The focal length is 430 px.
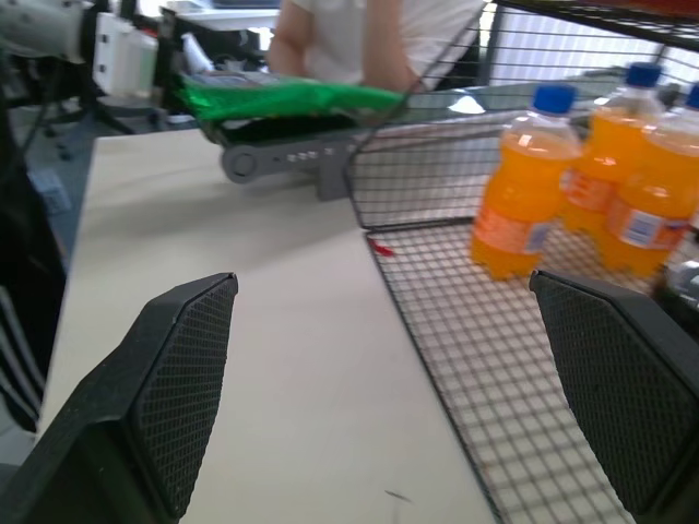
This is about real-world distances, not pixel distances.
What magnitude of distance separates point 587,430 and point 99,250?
40.3 centimetres

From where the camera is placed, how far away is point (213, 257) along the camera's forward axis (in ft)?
1.238

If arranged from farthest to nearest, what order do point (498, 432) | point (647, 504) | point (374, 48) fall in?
point (374, 48) > point (498, 432) > point (647, 504)

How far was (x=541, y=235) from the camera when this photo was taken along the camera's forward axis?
34.2 centimetres

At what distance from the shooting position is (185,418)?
70mm

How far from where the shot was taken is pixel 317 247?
393mm

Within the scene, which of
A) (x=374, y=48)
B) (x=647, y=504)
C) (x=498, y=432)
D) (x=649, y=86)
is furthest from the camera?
(x=374, y=48)

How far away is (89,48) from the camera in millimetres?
353

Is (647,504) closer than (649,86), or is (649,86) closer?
(647,504)

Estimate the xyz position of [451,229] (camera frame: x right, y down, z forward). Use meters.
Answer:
(0.105, -0.031, 0.426)

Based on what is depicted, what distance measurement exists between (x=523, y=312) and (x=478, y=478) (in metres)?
0.146

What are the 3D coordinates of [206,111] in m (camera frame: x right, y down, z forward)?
(-0.118, -0.127, 0.365)

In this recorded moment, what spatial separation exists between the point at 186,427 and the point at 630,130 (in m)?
0.414

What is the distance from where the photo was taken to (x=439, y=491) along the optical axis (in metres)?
0.227

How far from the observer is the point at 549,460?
245mm

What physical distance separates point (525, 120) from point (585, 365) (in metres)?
0.280

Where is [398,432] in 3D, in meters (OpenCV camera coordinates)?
(0.031, 0.101, 0.253)

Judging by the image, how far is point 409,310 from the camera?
33.4 cm

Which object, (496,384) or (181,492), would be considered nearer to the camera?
(181,492)

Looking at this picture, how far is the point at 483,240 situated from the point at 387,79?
1.919 ft

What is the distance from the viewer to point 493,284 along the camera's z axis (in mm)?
362

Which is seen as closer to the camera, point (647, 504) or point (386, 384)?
point (647, 504)

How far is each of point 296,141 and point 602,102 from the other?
281mm
